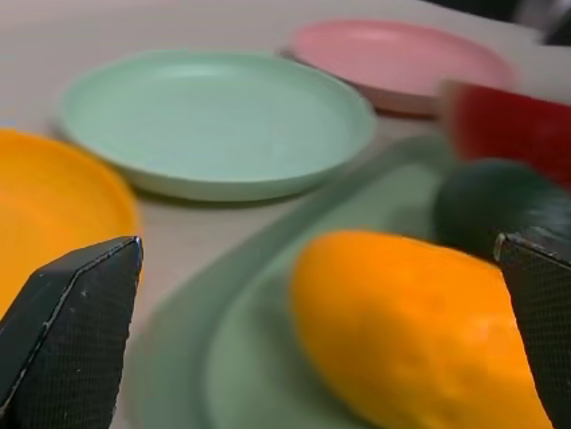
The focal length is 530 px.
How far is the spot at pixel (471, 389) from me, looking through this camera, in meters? ~0.135 meters
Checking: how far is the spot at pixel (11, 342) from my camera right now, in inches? ~2.5 inches
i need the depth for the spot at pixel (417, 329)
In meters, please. ~0.142 meters
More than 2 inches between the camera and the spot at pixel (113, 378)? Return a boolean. true
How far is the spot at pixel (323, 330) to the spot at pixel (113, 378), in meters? ~0.082 meters
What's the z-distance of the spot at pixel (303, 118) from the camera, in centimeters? ~35.9 centimeters
